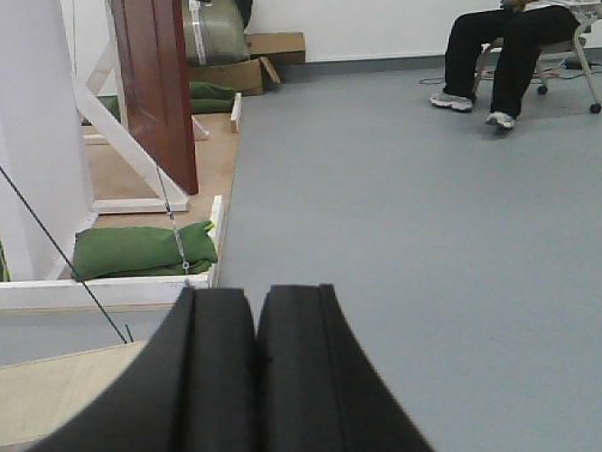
Q1. delta depth the brown door at x=150, y=48 vs the white frame post at x=20, y=94? Tell me briefly.
A1. Around 0.95 meters, I think.

Q2. how far away is the seated person at x=527, y=17 from the camera in this shot
Answer in a sentence.
A2. I'd say 2.99 meters.

Q3. I need the actual distance from the brown door at x=150, y=48 to the white frame post at x=20, y=94, not the on-screen one. Tell me briefly.
A3. Looks like 1.05 meters.

Q4. does the point at x=423, y=398 exceed 0.8 meters in distance from the camera
Write 1 for yes and 0 for no.
A4. 1

Q5. Of the point at x=285, y=38 and the point at x=537, y=290, which one is farther from the camera? Answer in a sentence.
A5. The point at x=285, y=38, it's more distant.

Q6. Which one is closer to the lens, the point at x=467, y=284 or the point at x=152, y=112, in this image? Answer in a sentence.
A6. The point at x=467, y=284 is in front.

